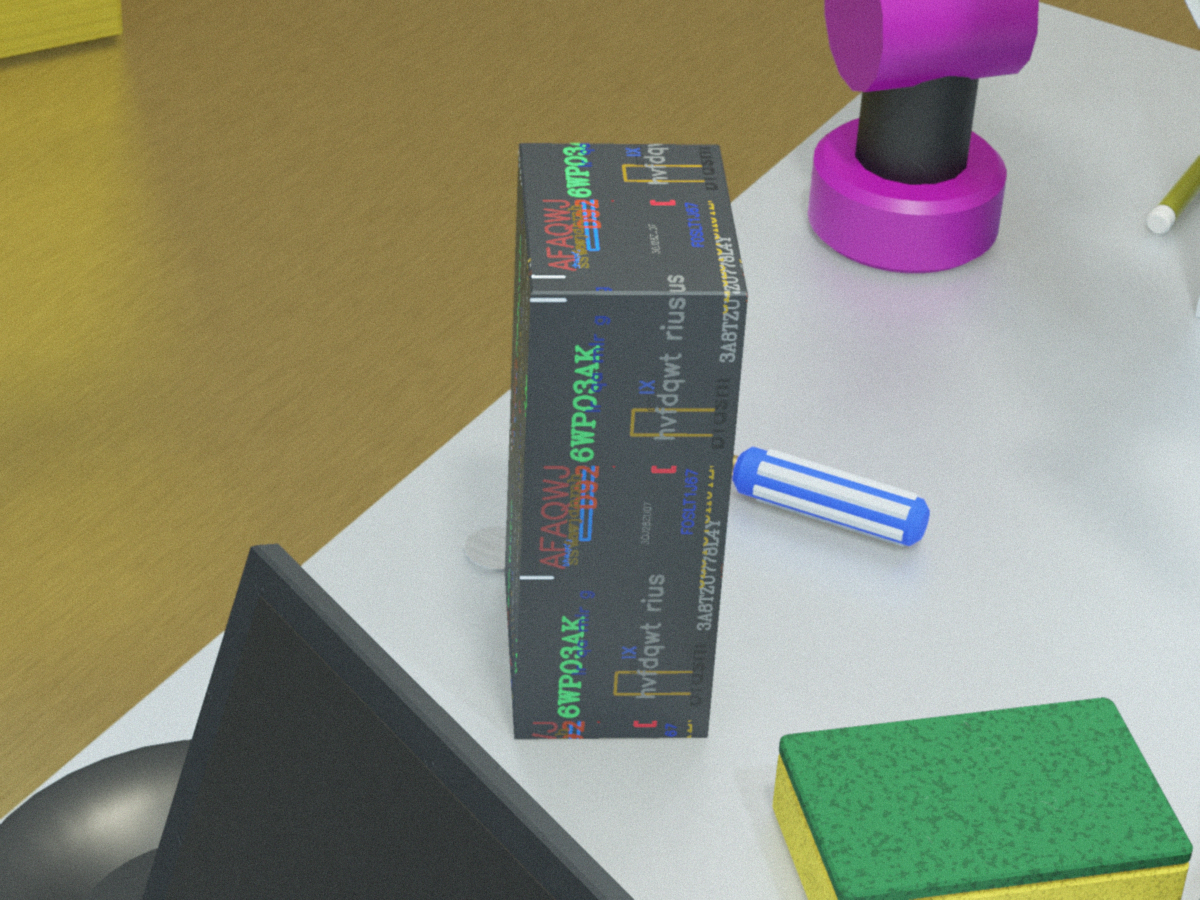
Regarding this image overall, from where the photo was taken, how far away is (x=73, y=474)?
2.402 meters

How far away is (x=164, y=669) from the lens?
7.233 ft

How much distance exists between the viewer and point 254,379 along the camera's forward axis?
8.293 ft

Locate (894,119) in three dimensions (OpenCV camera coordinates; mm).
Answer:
(120, -135, 1155)

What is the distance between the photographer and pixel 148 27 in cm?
305.2

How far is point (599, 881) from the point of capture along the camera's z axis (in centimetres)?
57.9

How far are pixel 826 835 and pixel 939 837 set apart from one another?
0.113ft

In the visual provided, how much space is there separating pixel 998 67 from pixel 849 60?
60 millimetres

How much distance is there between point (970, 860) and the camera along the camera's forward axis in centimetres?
85.5

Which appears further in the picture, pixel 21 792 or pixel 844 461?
pixel 21 792

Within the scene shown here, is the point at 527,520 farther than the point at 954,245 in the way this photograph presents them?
No

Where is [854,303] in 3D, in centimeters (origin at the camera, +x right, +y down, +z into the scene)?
(10.4, -6.0, 115.9)

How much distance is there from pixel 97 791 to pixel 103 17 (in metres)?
2.221

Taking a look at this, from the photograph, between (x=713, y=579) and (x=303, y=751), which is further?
(x=713, y=579)

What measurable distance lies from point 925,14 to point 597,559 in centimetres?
33.0

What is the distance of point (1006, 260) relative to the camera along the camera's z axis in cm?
119.1

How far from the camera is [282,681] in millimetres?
654
